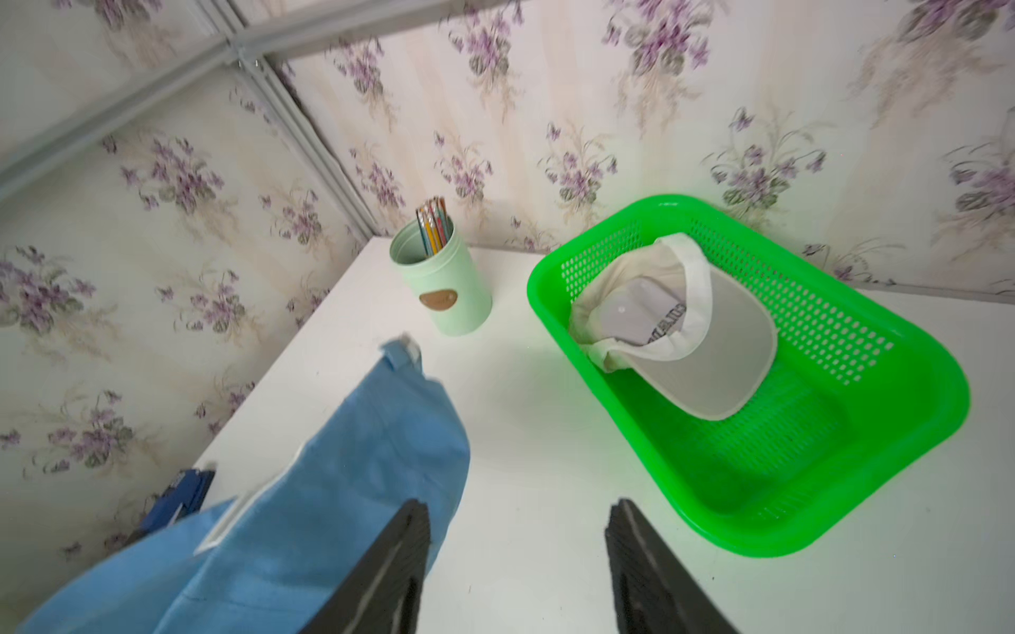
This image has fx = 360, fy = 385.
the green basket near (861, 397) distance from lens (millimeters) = 361
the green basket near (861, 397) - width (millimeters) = 265
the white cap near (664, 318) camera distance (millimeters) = 465
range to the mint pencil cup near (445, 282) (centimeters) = 50.6
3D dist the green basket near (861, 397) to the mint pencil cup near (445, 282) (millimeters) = 487
